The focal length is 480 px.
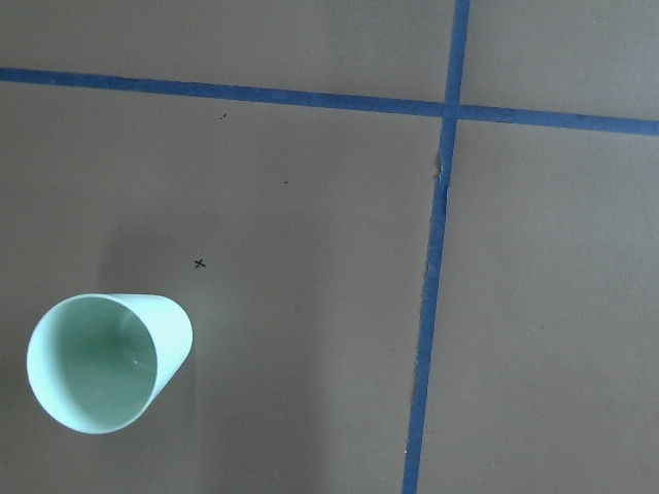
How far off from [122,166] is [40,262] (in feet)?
0.31

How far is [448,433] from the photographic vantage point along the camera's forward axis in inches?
13.17

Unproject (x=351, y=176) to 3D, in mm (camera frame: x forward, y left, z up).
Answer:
(335, -15, 49)

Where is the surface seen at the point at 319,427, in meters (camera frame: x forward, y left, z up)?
(0.339, 0.008, -0.130)

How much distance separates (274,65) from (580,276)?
0.849 ft

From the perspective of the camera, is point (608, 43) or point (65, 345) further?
point (608, 43)

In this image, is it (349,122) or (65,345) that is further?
(349,122)

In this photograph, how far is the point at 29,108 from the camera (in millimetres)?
347

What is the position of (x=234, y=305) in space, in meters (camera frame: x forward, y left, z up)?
(0.341, 0.069, -0.043)

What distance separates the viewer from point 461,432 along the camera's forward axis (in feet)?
1.10

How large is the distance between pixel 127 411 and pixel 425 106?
27.3 centimetres

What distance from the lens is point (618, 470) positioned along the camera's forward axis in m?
0.33

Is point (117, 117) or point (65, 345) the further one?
point (117, 117)

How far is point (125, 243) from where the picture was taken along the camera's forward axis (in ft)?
1.13

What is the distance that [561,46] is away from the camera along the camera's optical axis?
326mm

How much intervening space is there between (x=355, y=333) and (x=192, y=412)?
131 millimetres

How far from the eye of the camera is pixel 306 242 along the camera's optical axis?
0.34 meters

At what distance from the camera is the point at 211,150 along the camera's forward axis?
340 millimetres

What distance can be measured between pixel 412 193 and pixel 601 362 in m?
0.17

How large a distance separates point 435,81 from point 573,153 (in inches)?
4.21

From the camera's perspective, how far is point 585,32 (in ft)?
1.07
